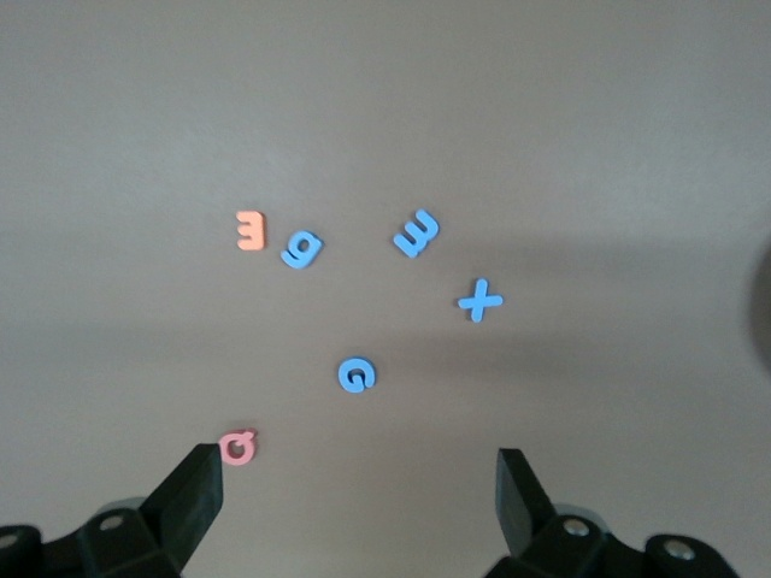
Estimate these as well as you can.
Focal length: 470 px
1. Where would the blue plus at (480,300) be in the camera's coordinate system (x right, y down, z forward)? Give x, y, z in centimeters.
[7.8, 0.5, 40.4]
